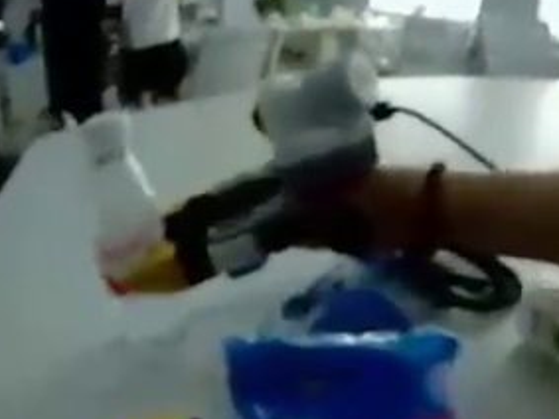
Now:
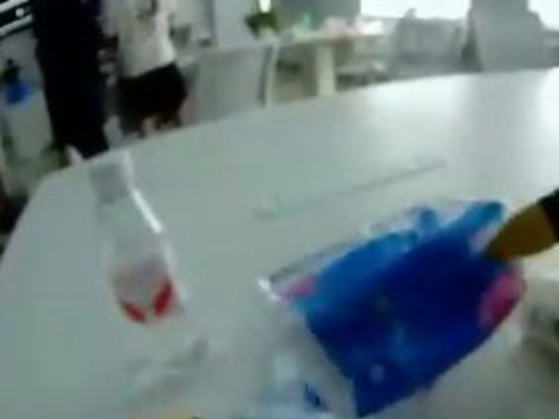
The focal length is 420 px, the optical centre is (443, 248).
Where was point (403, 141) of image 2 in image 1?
[406, 136]
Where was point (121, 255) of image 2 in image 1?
[108, 224]
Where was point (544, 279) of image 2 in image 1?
[543, 287]
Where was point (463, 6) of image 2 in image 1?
[472, 10]
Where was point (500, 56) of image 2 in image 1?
[506, 62]
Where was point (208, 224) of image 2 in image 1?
hidden
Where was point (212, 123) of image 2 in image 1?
[212, 100]
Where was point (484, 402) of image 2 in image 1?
[481, 407]
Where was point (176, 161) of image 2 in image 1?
[174, 134]
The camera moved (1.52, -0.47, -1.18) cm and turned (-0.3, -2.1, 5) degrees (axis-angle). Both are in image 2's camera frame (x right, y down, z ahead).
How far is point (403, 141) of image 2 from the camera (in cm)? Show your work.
Match in image 1: (406, 136)
Lens distortion: small
Corrected for the turn = (406, 136) rotated by (0.3, 2.1, -5) degrees = (412, 137)
Parallax in x = 412 - 403 = 9 px, too small to triangulate
Depth ≈ 72.9 cm
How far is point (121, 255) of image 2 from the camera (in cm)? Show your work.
Match in image 1: (108, 224)
Lens distortion: too large to triangulate
Depth ≈ 20.9 cm
